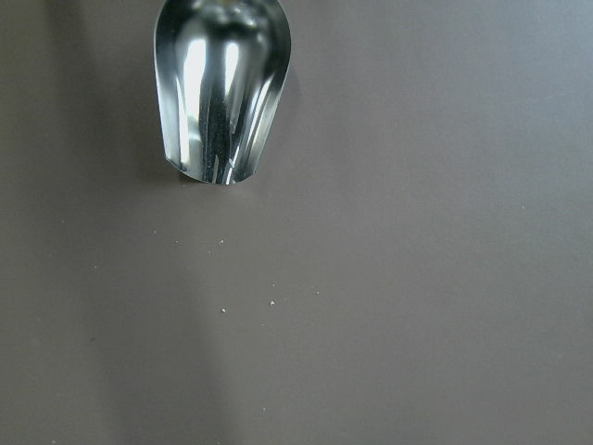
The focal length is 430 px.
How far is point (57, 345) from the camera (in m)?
0.337
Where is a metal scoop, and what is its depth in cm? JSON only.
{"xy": [220, 50], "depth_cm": 31.1}
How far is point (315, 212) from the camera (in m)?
0.342
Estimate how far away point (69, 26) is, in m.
0.329
